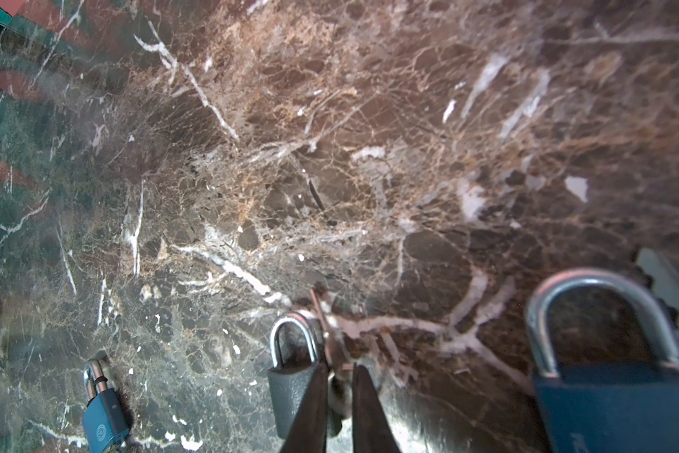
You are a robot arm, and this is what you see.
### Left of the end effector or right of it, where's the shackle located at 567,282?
right

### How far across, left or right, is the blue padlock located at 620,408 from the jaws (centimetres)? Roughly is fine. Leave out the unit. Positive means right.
+7

